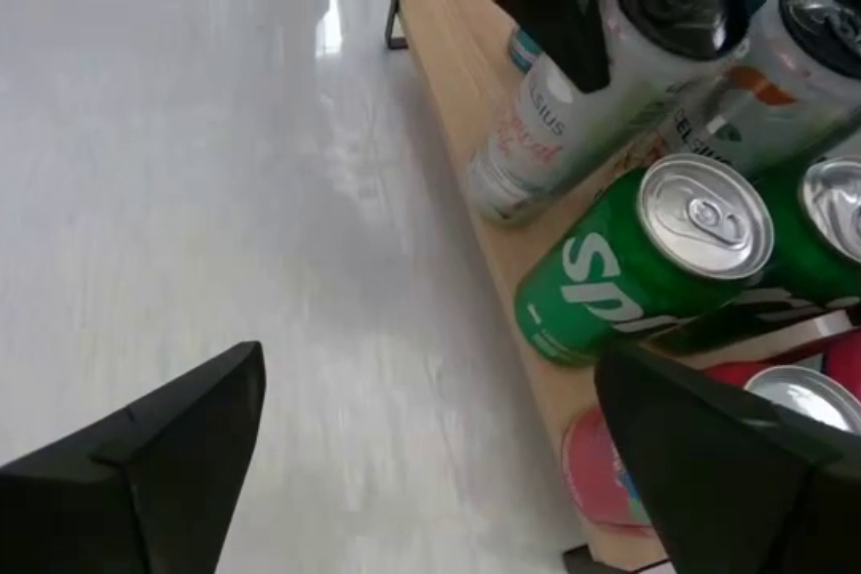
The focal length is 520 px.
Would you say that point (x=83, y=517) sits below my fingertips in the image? yes
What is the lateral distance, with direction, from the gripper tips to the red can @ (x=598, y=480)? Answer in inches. right by 3.5
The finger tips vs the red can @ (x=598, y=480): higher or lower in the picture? higher
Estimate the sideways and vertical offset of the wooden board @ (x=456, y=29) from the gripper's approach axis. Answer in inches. right by 1.7 and up by 4.0
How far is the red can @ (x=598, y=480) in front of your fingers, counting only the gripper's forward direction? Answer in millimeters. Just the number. 96
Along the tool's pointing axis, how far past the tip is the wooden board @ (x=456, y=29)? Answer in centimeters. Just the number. 33.3
